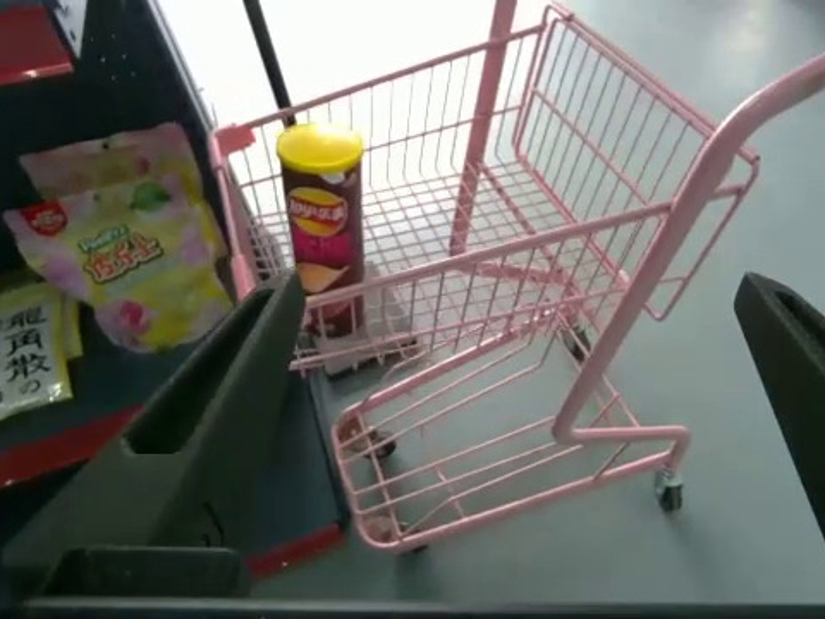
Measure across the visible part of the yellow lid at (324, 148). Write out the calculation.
Actual size ≈ 6.6 cm
Edges: (277, 148), (363, 148)
Apparent size = 363 − 277 = 86 px
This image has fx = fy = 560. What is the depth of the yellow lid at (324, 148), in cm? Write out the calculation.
Depth = focal length × actual size ÷ apparent size = 560 × 6.6 ÷ 86 = 43.0 cm
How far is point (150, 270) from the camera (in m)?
0.626
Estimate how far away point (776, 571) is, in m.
1.030
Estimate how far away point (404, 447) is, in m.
1.175
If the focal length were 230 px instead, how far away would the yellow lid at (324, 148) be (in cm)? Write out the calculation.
Depth = focal length × actual size ÷ apparent size = 230 × 6.6 ÷ 86 = 17.7 cm
